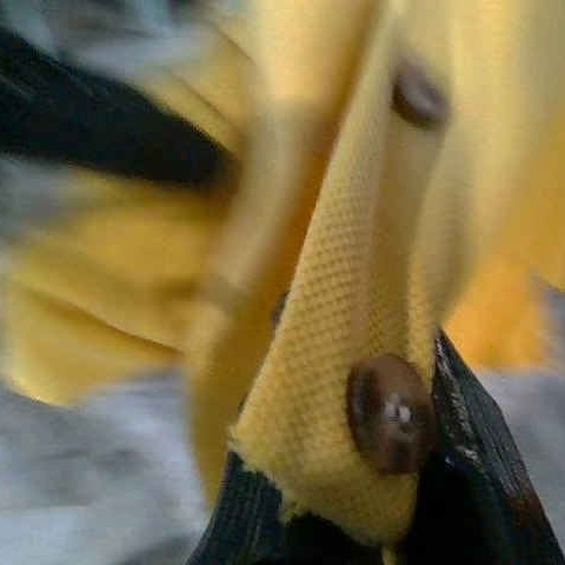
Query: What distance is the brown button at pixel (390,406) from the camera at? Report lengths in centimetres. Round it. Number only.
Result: 6
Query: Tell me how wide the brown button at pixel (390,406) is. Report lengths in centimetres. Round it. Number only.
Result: 1
